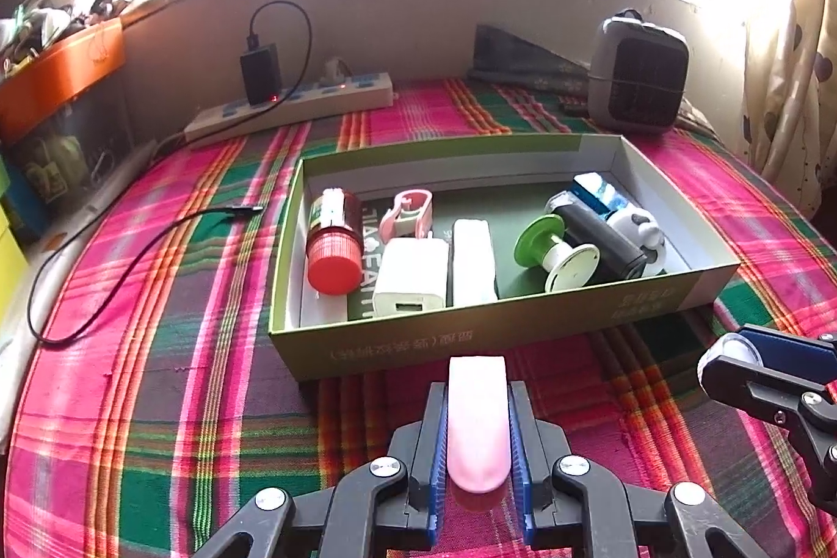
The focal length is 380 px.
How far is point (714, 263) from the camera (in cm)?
19.6
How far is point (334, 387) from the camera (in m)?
0.15
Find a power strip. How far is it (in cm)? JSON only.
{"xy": [316, 100], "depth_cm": 34.5}
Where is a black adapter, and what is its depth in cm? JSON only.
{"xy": [259, 65], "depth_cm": 30.9}
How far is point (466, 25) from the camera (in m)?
0.41
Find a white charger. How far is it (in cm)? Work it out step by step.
Location: (411, 282)
Opposite edges: (376, 277), (447, 277)
Span in pixels = 447 - 376 = 71 px
Actual span ≈ 3.2 cm
Depth = focal length · actual span / span in pixels = 380 · 3.2 / 71 = 17.1 cm
